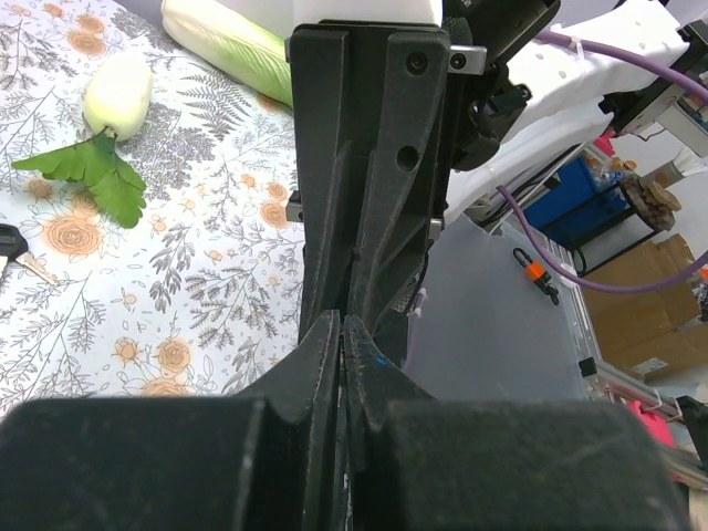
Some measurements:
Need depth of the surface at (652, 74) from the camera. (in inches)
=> around 14.8 in
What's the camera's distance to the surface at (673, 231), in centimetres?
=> around 225.5 cm
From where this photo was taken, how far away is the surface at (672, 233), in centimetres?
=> around 224.5 cm
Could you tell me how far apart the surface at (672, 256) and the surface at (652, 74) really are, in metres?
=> around 2.193 m
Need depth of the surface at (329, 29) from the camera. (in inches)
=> around 6.3 in
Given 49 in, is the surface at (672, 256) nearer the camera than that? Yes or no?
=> no
